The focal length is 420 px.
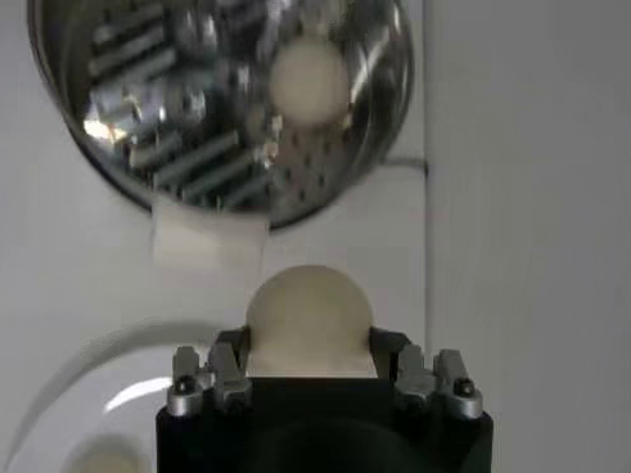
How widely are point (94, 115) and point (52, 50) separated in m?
0.06

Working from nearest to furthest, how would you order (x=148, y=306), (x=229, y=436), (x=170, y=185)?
(x=229, y=436)
(x=170, y=185)
(x=148, y=306)

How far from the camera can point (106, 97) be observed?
363 mm

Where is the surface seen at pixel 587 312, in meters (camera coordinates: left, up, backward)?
(-0.263, -0.074, -0.421)

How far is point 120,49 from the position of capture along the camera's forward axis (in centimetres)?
37.6

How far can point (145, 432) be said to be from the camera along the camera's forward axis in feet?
1.45

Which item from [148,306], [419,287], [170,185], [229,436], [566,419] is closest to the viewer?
[229,436]

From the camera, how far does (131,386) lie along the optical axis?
17.34 inches

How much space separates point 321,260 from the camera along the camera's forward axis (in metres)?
0.56

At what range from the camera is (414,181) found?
0.63m

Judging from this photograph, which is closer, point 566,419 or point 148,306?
point 566,419

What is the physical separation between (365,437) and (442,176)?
51.6 cm

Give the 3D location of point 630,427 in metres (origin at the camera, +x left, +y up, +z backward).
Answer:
(-0.271, -0.165, -0.377)

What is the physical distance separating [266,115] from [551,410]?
404mm

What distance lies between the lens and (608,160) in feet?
1.41

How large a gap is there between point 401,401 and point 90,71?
371 millimetres

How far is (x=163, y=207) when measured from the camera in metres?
0.36

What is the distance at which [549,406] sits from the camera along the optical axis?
43.1cm

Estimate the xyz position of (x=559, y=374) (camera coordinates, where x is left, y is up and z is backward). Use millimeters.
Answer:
(-242, -137, -430)

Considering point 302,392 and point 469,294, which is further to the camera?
point 469,294

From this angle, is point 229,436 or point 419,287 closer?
point 229,436

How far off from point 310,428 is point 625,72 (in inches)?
18.93

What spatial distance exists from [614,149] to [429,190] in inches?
9.13
